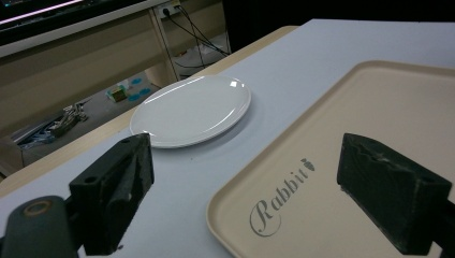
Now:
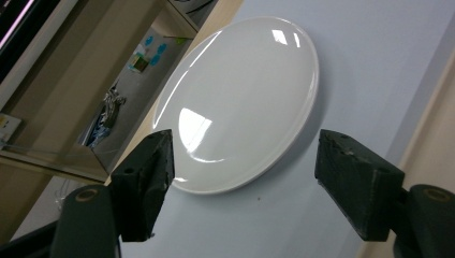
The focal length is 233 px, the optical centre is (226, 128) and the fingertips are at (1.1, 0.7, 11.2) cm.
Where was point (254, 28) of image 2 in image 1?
[223, 80]
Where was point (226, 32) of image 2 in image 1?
[206, 79]
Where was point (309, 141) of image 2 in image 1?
[231, 137]
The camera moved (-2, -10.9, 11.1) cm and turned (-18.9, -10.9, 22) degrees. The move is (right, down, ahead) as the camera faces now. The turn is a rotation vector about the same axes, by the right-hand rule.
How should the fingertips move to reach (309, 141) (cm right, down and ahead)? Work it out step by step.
In image 1: (231, 137)
Lens distortion: small
Corrected for the turn = (231, 137) rotated by (18.9, 10.9, -22) degrees = (264, 47)
Shift in y = 47 - 141 = -94 px
Pixels from centre = 47 - 128 = -81 px
Depth = (focal length * move down - pixels from centre * move ahead) / shift = (233 * (-10.9) - (-81) * 11.1) / (-94) = (-2539.7 - (-899.1)) / (-94) = -1640.6 / (-94) = 17.5 cm
Right of the camera = (x - centre x) * depth / focal length = (309 - 226) * 17.5 / 233 = 6.2 cm
Down from the camera = (y - centre y) * depth / focal length = (141 - 128) * 17.5 / 233 = 1.0 cm
Offset = (right, down, depth) - fingertips = (6.2, 1.0, 17.5) - (1.1, 0.7, 11.2) = (5.1, 0.3, 6.3) cm
Between the fingers? no
